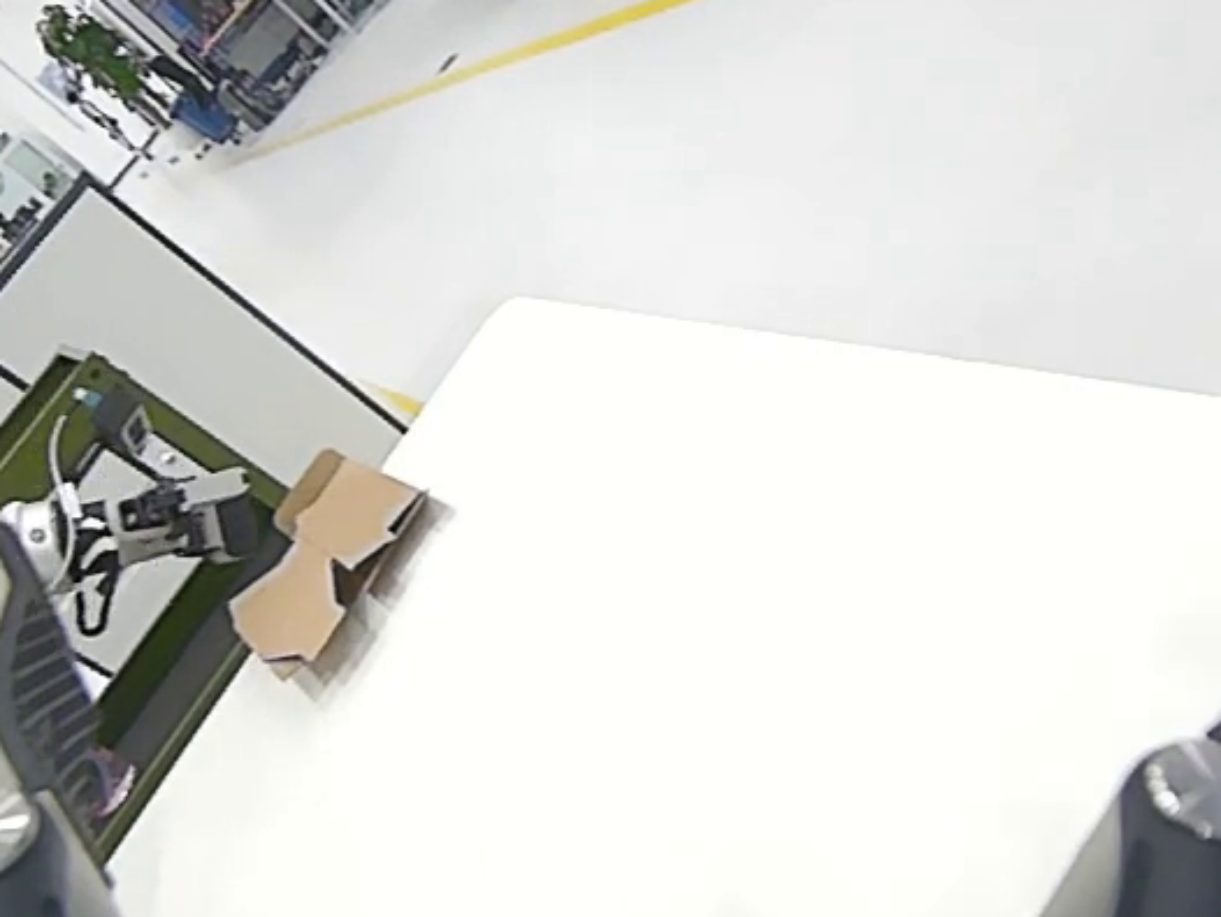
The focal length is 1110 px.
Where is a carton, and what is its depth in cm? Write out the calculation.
Pixel: (330, 558)
Endpoints: (254, 656), (370, 468)
Apparent size = sqrt((370 - 254)**2 + (656 - 468)**2) = 221 px
Actual size ~ 14.8 cm
Depth = focal length * actual size / apparent size = 1110 * 14.8 / 221 = 74.3 cm
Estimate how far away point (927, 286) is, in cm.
159.3
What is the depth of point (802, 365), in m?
0.56
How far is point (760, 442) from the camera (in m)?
0.54
